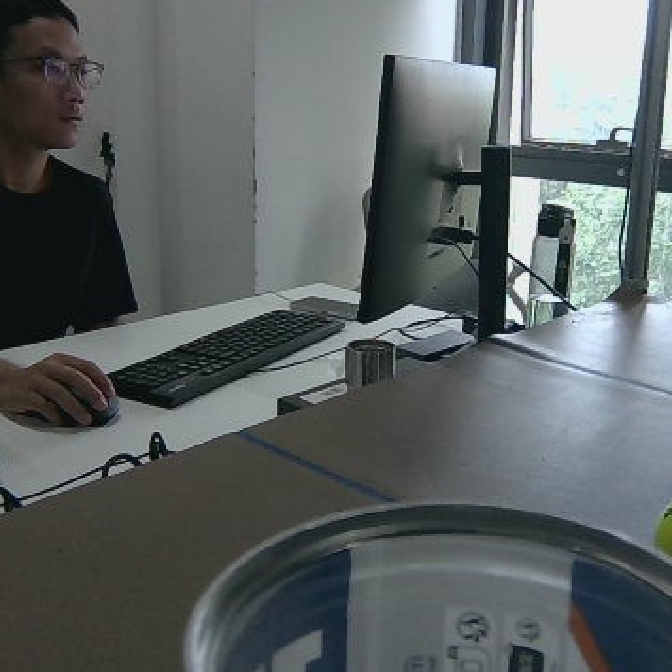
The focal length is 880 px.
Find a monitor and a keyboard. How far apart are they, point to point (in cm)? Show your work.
Monitor: pixel (435, 104), depth ~ 114.1 cm
Keyboard: pixel (236, 350), depth ~ 132.5 cm
Gap across the image ~ 43.8 cm
Depth gap = 132.5 - 114.1 = 18.4 cm
Total distance = sqrt(gap across the image**2 + depth gap**2) = sqrt(43.8**2 + 18.4**2) = 47.5 cm
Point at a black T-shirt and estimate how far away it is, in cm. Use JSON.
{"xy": [16, 268], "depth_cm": 140.0}
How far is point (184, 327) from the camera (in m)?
1.497
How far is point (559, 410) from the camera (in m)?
0.887
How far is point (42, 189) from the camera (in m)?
1.442
